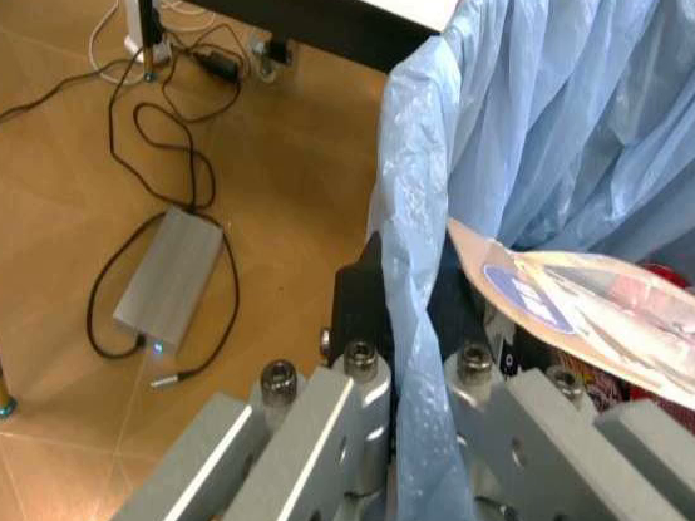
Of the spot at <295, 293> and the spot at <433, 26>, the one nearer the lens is the spot at <433, 26>.
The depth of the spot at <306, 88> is 54 inches.
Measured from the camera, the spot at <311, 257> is 43 inches away.
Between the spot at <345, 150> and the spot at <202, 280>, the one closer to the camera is the spot at <202, 280>.
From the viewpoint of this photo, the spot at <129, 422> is 32 inches away.
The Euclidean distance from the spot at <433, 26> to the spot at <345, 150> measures 41 inches.
